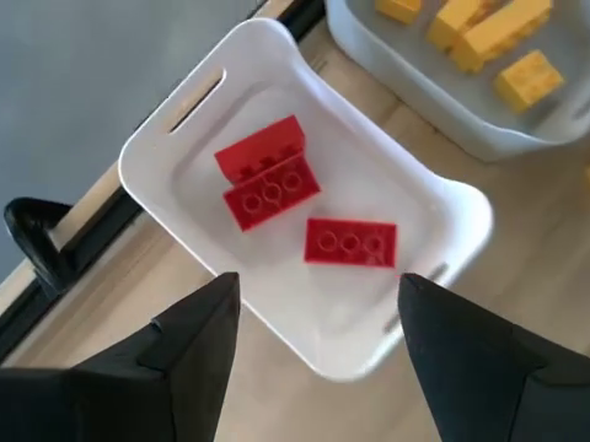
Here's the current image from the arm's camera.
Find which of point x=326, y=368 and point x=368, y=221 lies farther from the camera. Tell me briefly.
Of point x=326, y=368 and point x=368, y=221, the one sitting further away is point x=368, y=221.
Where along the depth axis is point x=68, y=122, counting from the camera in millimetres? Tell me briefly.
The range from the camera to point x=68, y=122 is 1149 mm.
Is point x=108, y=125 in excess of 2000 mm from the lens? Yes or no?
no
